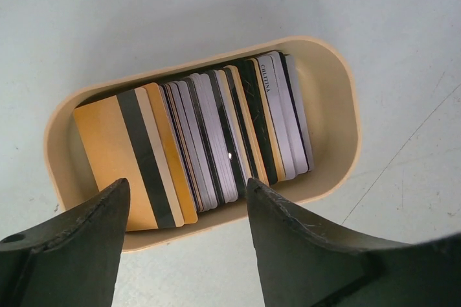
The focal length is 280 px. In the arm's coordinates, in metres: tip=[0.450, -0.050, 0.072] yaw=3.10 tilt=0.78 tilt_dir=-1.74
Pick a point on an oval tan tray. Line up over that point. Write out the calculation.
Oval tan tray: at (327, 83)
Spot straight below the gripper: (184, 180)
Gap right in the picture: about 0.100 m
Gap up in the picture: about 0.058 m
Picture right, in the arm's axes = (cos(yaw), sin(yaw)) = (cos(3.10), sin(3.10)) = (-0.999, 0.042)
Picture up, in the arm's axes = (-sin(yaw), cos(yaw)) = (-0.042, -0.999)
Move = gap right * picture right + gap up * picture up = 0.100 * (-0.999, 0.042) + 0.058 * (-0.042, -0.999) = (-0.102, -0.054) m
Goal = tip + move = (0.450, -0.050) + (-0.102, -0.054) = (0.348, -0.104) m
Length of the move = sqrt((-0.102)^2 + (-0.054)^2) = 0.115 m
Lined up before moving (within 0.02 m)? 0.115 >= 0.02, so no
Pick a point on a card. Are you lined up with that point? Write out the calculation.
Card: at (165, 125)
Spot straight below the gripper: (184, 180)
Gap right in the picture: about -0.010 m
Gap up in the picture: about 0.032 m
Picture right, in the arm's axes = (cos(yaw), sin(yaw)) = (cos(3.10), sin(3.10)) = (-0.999, 0.042)
Picture up, in the arm's axes = (-sin(yaw), cos(yaw)) = (-0.042, -0.999)
Move = gap right * picture right + gap up * picture up = -0.010 * (-0.999, 0.042) + 0.032 * (-0.042, -0.999) = (0.009, -0.032) m
Goal = tip + move = (0.450, -0.050) + (0.009, -0.032) = (0.459, -0.082) m
Length of the move = sqrt(0.009^2 + (-0.032)^2) = 0.033 m
Lined up (within 0.02 m)? 0.033 >= 0.02, so no
